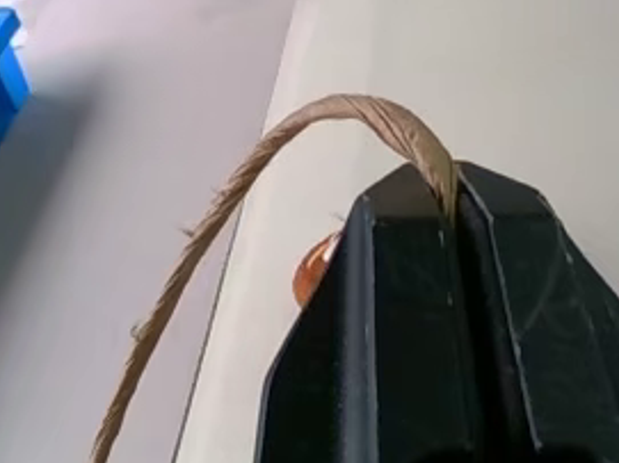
3D distance between the surface at (341, 279) and the surface at (275, 404)	13 mm
estimated 3D distance, the surface at (133, 142) to the surface at (145, 85)	65 mm
more distant: the surface at (341, 279) or the surface at (133, 142)	the surface at (133, 142)
the surface at (508, 222) vs the surface at (145, 85) nearer	the surface at (508, 222)
nearer to lens (the surface at (275, 404) / the surface at (21, 416))	the surface at (275, 404)
